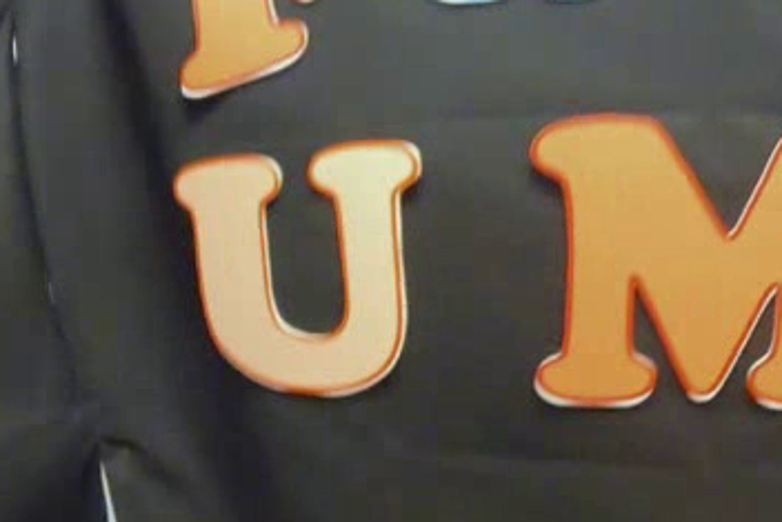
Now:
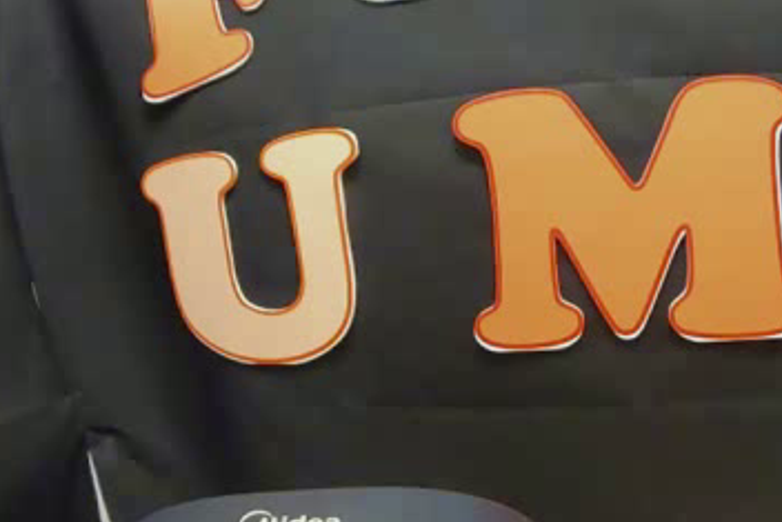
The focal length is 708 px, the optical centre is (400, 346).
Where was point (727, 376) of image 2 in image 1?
out of view
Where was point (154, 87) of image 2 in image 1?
[194, 80]
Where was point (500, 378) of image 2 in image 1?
[558, 430]
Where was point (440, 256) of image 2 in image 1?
[504, 293]
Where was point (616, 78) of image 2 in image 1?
[713, 112]
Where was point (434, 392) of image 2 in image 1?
[483, 437]
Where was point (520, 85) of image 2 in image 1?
[609, 111]
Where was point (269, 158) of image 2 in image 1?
[320, 169]
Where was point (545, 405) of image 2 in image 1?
[603, 461]
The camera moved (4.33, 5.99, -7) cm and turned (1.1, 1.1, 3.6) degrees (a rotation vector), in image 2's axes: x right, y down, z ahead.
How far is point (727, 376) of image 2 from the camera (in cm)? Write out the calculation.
Match in image 1: out of view, so can't triangulate
Depth ≈ 68.1 cm
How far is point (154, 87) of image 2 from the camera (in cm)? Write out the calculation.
Match in image 1: (194, 80)
Lens distortion: too large to triangulate
Depth ≈ 91.4 cm
